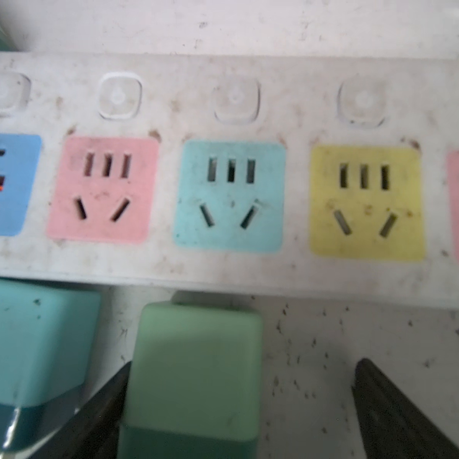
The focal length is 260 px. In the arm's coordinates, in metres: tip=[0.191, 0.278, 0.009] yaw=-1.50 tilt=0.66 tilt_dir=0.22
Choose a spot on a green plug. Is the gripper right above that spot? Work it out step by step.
Green plug: pixel (192, 378)
Where the gripper would land: (245, 372)
Gap right in the picture ≈ -0.014 m
Gap up in the picture ≈ 0.005 m (as if seen from straight overhead; perspective puts the point's pixel below the landing spot)
Picture right, in the arm's axes = (cos(yaw), sin(yaw)) = (cos(-1.50), sin(-1.50)) = (0.071, -0.997)
Picture up, in the arm's axes = (-sin(yaw), cos(yaw)) = (0.997, 0.071)
Move = gap right · picture right + gap up · picture up = -0.014 · (0.071, -0.997) + 0.005 · (0.997, 0.071) = (0.004, 0.014) m
Goal = tip + move = (0.191, 0.278) + (0.004, 0.014) = (0.195, 0.292) m
Length of the move = √(0.004² + 0.014²) = 0.015 m
Lined up (within 0.02 m)? 0.015 < 0.02, so yes
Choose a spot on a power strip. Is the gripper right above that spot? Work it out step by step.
Power strip: pixel (240, 274)
Where the gripper would land: (245, 372)
Gap right in the picture ≈ 0.000 m
Gap up in the picture ≈ 0.033 m
Picture right, in the arm's axes = (cos(yaw), sin(yaw)) = (cos(-1.50), sin(-1.50)) = (0.071, -0.997)
Picture up, in the arm's axes = (-sin(yaw), cos(yaw)) = (0.997, 0.071)
Move = gap right · picture right + gap up · picture up = 0.000 · (0.071, -0.997) + 0.033 · (0.997, 0.071) = (0.033, 0.002) m
Goal = tip + move = (0.191, 0.278) + (0.033, 0.002) = (0.224, 0.280) m
Length of the move = √(0.033² + 0.002²) = 0.033 m
Lined up (within 0.02 m)? 0.033 ≥ 0.02, so no
